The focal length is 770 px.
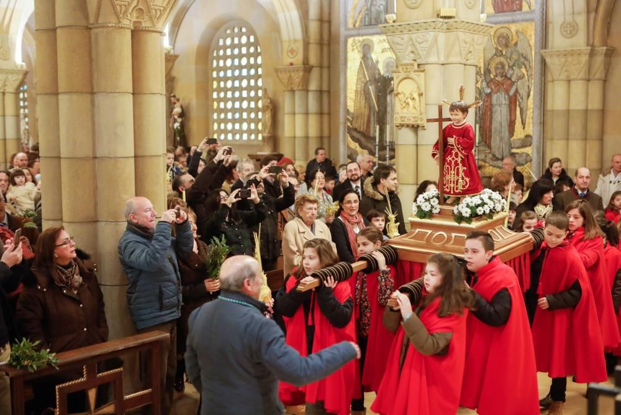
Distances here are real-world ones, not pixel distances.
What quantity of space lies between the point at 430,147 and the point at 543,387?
15.1 feet

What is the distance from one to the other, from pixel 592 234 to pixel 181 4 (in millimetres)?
14643

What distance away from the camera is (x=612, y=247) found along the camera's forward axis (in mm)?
6934

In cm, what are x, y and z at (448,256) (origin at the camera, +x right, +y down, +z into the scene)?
(85, 30, 476)

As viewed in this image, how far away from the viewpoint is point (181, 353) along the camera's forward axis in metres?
6.37

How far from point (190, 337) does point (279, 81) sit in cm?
1432

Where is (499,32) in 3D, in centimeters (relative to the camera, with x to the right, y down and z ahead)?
(348, -321, 1412)

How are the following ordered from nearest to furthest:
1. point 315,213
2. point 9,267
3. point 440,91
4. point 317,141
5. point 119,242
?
point 9,267 → point 119,242 → point 315,213 → point 440,91 → point 317,141

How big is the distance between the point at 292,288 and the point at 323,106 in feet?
40.1

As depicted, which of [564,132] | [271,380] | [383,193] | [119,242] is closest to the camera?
[271,380]

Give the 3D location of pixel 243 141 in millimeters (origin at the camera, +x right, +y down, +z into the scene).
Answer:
(-1673, -1634, 19031)

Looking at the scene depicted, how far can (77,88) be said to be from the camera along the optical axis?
589 centimetres

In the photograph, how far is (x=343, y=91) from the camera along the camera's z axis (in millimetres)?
16578

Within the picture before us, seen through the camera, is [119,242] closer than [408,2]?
Yes

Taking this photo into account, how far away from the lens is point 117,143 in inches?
234

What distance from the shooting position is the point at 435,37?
10.2 meters

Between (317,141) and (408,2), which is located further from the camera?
(317,141)

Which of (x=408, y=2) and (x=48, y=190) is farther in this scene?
(x=408, y=2)

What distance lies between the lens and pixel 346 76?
16.5 meters

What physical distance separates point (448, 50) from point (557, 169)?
8.36 ft

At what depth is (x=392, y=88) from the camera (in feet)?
51.3

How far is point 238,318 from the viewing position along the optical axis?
370 centimetres

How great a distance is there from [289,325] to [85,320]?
1.42 meters
